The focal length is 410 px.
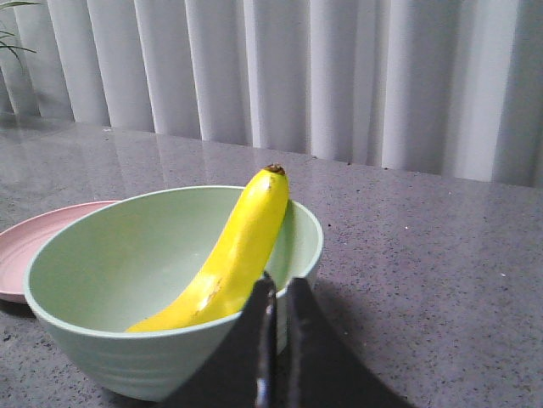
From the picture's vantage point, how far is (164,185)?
0.662 m

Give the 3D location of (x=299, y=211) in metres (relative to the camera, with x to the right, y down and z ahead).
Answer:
(0.020, 0.013, 0.326)

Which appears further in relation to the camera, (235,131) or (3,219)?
(235,131)

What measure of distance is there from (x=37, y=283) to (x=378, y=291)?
0.274 meters

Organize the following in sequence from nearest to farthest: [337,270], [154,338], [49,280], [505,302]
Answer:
[154,338], [49,280], [505,302], [337,270]

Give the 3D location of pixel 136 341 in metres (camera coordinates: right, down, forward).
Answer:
(-0.065, 0.068, 0.196)

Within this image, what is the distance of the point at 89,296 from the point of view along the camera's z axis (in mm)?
312

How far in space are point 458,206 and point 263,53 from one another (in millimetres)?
430

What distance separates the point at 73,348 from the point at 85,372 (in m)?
0.028

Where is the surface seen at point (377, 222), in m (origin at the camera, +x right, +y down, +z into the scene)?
(0.126, 0.033, 0.512)

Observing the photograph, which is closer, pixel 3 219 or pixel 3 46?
pixel 3 219

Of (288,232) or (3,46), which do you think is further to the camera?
(3,46)

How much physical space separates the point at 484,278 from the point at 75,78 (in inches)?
40.75

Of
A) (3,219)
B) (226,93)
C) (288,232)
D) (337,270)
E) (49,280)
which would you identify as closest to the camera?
(49,280)

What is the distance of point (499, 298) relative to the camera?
36.7 centimetres

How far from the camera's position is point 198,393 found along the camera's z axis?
6.6cm

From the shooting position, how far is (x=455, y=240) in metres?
0.463

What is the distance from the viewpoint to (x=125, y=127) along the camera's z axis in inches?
40.75

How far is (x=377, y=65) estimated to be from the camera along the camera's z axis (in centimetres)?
66.2

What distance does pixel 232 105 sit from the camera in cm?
84.1

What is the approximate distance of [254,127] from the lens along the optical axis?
32.62 inches

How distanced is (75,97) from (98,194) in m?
0.575

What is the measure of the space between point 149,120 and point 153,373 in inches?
33.46
